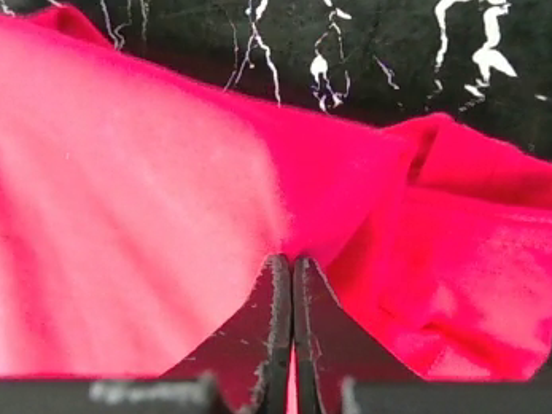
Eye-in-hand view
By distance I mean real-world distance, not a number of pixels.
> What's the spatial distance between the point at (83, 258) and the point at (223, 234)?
approximately 5.8 centimeters
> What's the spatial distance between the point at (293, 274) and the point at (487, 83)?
approximately 10.5 centimeters
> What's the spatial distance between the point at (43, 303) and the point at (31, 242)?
approximately 2.2 centimeters
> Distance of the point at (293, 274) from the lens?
approximately 13.4 centimeters
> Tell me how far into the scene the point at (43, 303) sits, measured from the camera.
approximately 21.9 centimeters
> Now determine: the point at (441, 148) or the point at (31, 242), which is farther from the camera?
the point at (31, 242)
